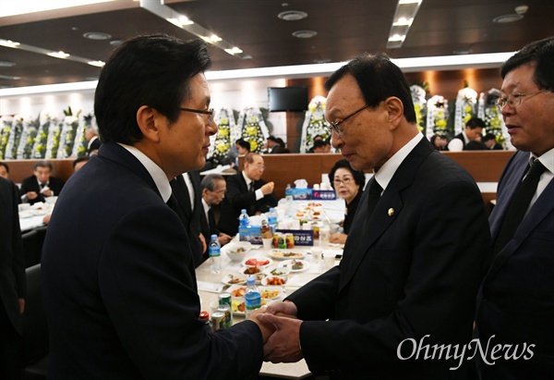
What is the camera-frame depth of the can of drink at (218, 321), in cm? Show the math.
Edges: (217, 310), (217, 330)
Physical size across the view ≈ 9.0 cm
Size in pixels = 330 - 310 = 20 px
Focal length ≈ 390 px
Depth = focal length · physical size / size in pixels = 390 · 9.0 / 20 = 175.5 cm
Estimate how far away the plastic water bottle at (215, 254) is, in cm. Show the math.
Edges: (213, 234), (215, 273)
Physical size across the view ≈ 27.9 cm
Size in pixels = √((215 - 213)² + (273 - 234)²) = 39 px
Depth = focal length · physical size / size in pixels = 390 · 27.9 / 39 = 279.0 cm
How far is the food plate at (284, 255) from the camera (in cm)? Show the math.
Edges: (268, 254), (304, 255)
Physical size across the view ≈ 27.2 cm
Size in pixels = √((304 - 268)² + (255 - 254)²) = 36 px
Depth = focal length · physical size / size in pixels = 390 · 27.2 / 36 = 294.7 cm
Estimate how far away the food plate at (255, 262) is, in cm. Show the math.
Edges: (242, 262), (272, 262)
Physical size across the view ≈ 21.1 cm
Size in pixels = 272 - 242 = 30 px
Depth = focal length · physical size / size in pixels = 390 · 21.1 / 30 = 274.3 cm
